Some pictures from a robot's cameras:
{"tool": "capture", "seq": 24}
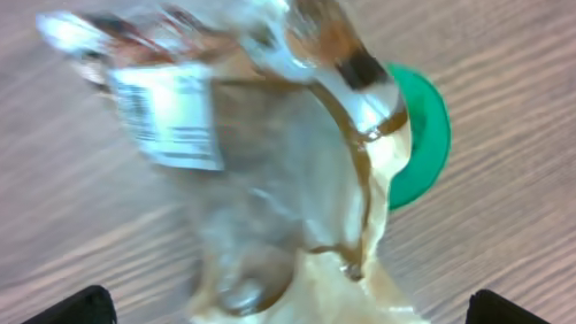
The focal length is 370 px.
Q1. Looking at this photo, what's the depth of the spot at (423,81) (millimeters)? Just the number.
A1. 170

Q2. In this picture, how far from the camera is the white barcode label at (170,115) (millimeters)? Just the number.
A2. 151

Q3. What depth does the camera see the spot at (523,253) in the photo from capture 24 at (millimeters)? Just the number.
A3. 283

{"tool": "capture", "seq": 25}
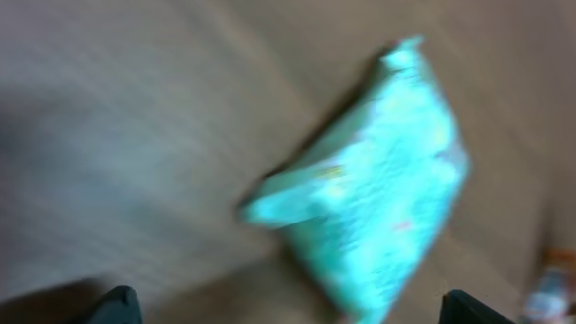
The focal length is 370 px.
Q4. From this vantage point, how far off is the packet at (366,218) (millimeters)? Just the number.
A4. 157

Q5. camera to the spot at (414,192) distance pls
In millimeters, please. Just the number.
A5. 179

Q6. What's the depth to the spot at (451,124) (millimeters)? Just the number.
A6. 238

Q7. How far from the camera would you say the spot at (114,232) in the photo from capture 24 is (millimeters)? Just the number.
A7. 237

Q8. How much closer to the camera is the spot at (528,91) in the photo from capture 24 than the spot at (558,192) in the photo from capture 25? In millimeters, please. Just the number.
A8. 95

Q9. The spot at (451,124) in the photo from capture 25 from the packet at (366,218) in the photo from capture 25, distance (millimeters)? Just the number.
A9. 119

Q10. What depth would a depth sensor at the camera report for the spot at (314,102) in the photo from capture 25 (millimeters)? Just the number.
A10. 165

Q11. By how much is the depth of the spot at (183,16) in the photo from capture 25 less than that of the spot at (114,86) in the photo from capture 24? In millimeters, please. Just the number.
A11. 22

